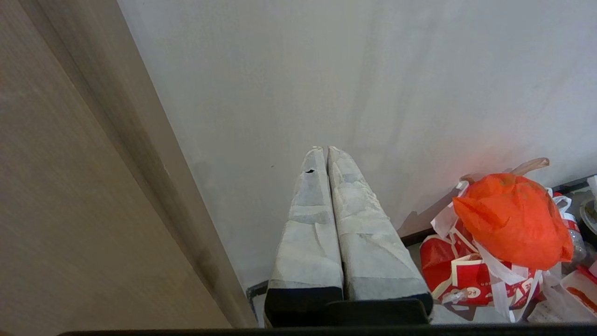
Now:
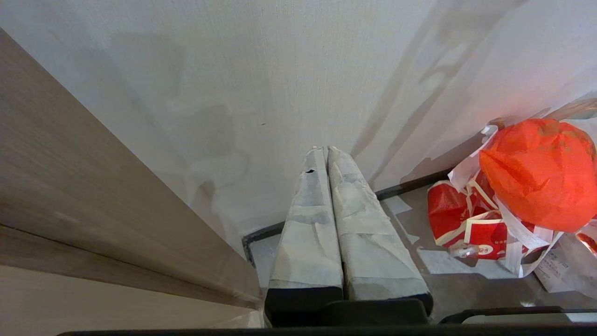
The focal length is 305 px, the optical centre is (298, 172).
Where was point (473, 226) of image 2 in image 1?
[458, 267]
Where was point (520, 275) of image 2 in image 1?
[512, 320]
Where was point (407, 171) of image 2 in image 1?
[397, 226]
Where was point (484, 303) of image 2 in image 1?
out of view
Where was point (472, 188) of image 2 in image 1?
[454, 236]
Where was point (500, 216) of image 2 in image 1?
[480, 257]
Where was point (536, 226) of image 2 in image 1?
[513, 264]
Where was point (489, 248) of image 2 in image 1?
[477, 290]
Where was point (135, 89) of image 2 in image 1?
[186, 130]
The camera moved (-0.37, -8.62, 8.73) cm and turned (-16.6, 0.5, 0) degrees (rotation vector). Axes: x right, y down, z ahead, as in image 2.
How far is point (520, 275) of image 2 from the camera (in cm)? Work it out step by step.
In image 1: (512, 320)
Lens distortion: small
Corrected for the turn = (512, 320) rotated by (16.6, -0.5, 0) degrees = (489, 221)
Shift in y = 221 − 275 = -54 px
Pixels from centre = 221 − 172 = 49 px
Depth = (focal length × move down − pixels from centre × move ahead) ÷ shift = (305 × (-8.62) − 49 × 8.73) ÷ (-54) = (-2629.1 − 427.77) ÷ (-54) = -3056.87 ÷ (-54) = 56.6 cm
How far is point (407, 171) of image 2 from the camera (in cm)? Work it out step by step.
In image 1: (397, 226)
Lens distortion: small
Corrected for the turn = (397, 226) rotated by (16.6, -0.5, 0) degrees = (393, 137)
Shift in y = 137 − 171 = -34 px
Pixels from centre = 137 − 172 = -35 px
Depth = (focal length × move down − pixels from centre × move ahead) ÷ shift = (305 × (-8.62) − (-35) × 8.73) ÷ (-34) = (-2629.1 − (-305.55)) ÷ (-34) = -2323.55 ÷ (-34) = 68.3 cm
